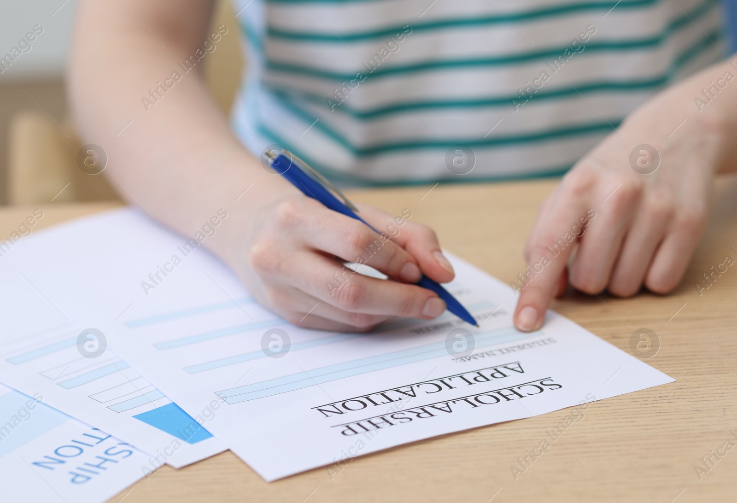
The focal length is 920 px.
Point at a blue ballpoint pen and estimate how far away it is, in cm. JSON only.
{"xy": [346, 208], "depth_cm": 41.8}
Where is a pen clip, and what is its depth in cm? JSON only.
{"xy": [314, 176], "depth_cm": 43.4}
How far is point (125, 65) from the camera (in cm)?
54.9
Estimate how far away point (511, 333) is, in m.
0.42
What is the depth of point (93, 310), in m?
0.43
